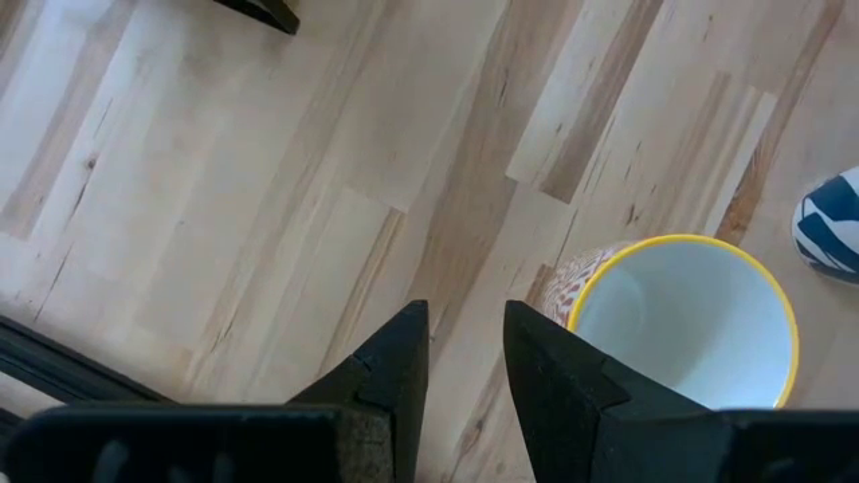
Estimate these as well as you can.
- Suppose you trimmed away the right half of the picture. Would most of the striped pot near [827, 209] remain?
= no
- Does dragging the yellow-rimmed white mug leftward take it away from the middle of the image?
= no
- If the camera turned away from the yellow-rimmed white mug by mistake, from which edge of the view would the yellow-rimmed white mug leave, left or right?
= right
